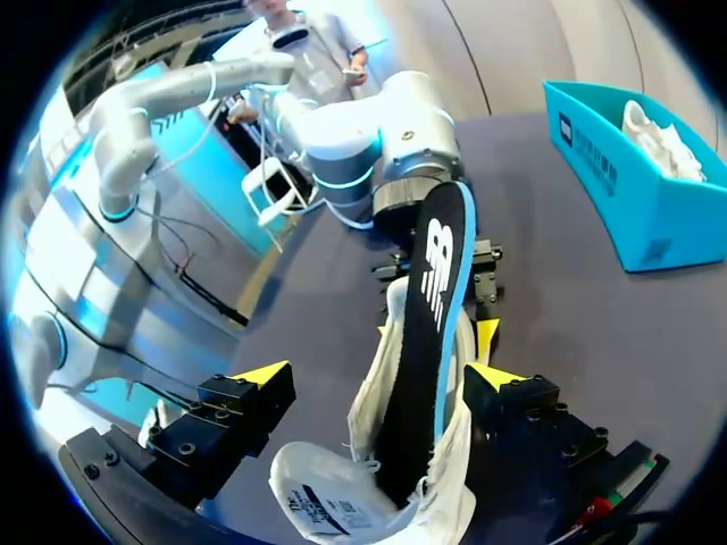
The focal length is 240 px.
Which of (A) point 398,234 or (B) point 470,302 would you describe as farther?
(B) point 470,302

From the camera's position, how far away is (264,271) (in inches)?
87.29

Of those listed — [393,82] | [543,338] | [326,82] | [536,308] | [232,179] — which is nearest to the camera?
[543,338]

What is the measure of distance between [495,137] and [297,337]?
1.954ft

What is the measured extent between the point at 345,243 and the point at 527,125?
547 mm

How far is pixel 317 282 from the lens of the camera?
412 mm

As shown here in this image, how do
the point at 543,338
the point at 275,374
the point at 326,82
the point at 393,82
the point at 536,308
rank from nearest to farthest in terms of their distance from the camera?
the point at 275,374
the point at 543,338
the point at 536,308
the point at 393,82
the point at 326,82

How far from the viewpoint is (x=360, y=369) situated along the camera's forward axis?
276mm

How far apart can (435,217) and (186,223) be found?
2375mm

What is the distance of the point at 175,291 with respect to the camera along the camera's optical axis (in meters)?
0.544

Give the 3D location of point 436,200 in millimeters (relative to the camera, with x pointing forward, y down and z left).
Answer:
(134, -47, -34)

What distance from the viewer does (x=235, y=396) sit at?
0.065 m

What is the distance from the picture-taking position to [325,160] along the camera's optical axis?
283mm

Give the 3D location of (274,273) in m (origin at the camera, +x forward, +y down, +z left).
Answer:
(0.505, -0.015, 0.238)

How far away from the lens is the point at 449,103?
134.0 centimetres

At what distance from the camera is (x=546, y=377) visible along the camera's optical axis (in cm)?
17.5

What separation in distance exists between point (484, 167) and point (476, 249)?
29.6 cm

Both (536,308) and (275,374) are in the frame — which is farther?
(536,308)

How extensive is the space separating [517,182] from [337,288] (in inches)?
13.92

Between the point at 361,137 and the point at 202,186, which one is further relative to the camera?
the point at 202,186

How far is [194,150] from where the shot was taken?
63.99 inches

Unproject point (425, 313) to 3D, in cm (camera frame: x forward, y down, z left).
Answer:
(13.7, 2.0, -2.7)

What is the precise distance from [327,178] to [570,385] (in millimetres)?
397
